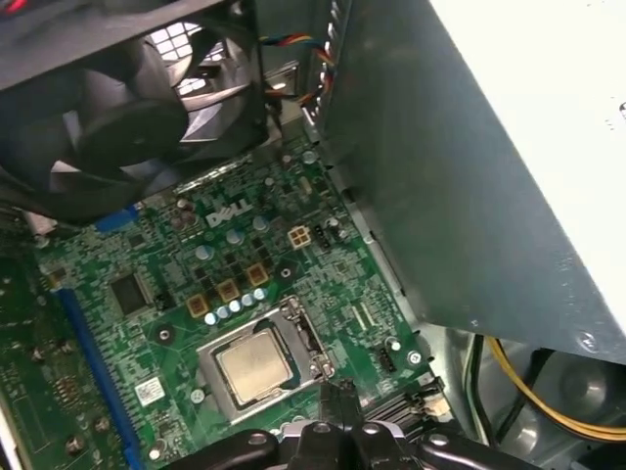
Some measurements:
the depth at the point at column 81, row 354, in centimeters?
That's 19.6 cm.

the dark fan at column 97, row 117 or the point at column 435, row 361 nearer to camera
the dark fan at column 97, row 117

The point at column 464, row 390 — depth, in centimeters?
Depth: 21.8 cm.

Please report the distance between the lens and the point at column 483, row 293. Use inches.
Its depth is about 5.5 in.

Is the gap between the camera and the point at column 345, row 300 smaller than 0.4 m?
yes

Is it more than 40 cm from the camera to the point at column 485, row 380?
no

